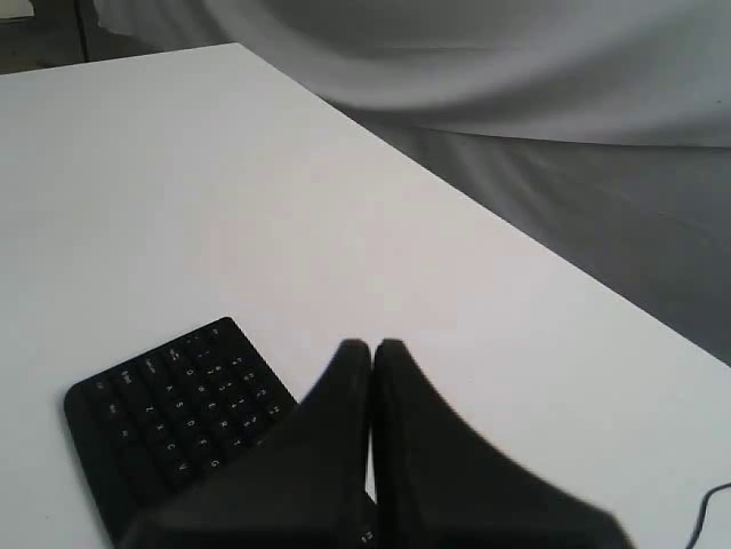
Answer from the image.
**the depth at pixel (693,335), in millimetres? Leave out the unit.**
1121

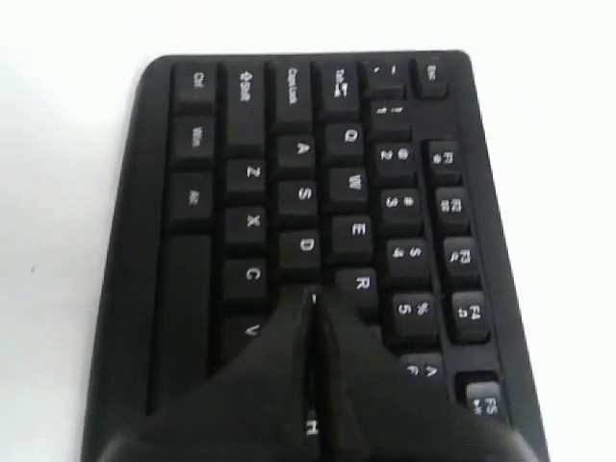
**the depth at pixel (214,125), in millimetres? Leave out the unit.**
183

